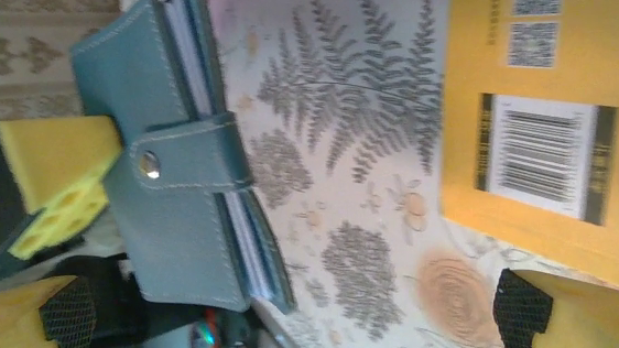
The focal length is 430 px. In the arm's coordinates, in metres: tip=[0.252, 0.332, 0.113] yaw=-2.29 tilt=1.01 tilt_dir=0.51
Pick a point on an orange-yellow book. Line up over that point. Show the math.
Orange-yellow book: at (539, 64)
Spot straight below the gripper: (507, 212)
Error right in the image ≈ 0.008 m
Error up in the image ≈ 0.048 m
Image right, in the arm's axes = (cos(yaw), sin(yaw)) = (cos(-2.29), sin(-2.29)) = (-0.659, -0.752)
Image up, in the arm's axes = (-sin(yaw), cos(yaw)) = (0.752, -0.659)
Move = error right × image right + error up × image up = 0.008 × (-0.659, -0.752) + 0.048 × (0.752, -0.659) = (0.031, -0.038) m
New position = tip + move = (0.252, 0.332) + (0.031, -0.038) = (0.283, 0.294) m
Distance to move = √(0.031² + (-0.038)²) = 0.049 m
Lined up before the move (within 0.02 m)? 0.049 ≥ 0.02, so no
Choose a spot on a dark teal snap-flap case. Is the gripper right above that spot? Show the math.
Dark teal snap-flap case: at (181, 185)
Spot straight below the gripper: (507, 212)
Error right in the image ≈ -0.058 m
Error up in the image ≈ 0.012 m
Image right, in the arm's axes = (cos(yaw), sin(yaw)) = (cos(-2.29), sin(-2.29)) = (-0.659, -0.752)
Image up, in the arm's axes = (-sin(yaw), cos(yaw)) = (0.752, -0.659)
Move = error right × image right + error up × image up = -0.058 × (-0.659, -0.752) + 0.012 × (0.752, -0.659) = (0.047, 0.036) m
New position = tip + move = (0.252, 0.332) + (0.047, 0.036) = (0.299, 0.368) m
Distance to move = √(0.047² + 0.036²) = 0.059 m
Lined up (within 0.02 m)? 0.059 ≥ 0.02, so no
